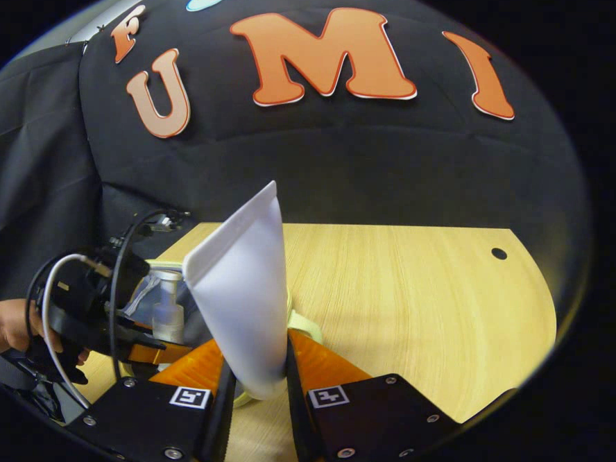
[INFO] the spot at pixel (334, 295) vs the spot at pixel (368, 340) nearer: spot at pixel (368, 340)
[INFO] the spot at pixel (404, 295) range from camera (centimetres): 37.8
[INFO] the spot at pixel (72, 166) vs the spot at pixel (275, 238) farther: spot at pixel (72, 166)
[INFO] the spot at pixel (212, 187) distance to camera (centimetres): 59.0
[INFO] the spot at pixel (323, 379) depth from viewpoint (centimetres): 8.3
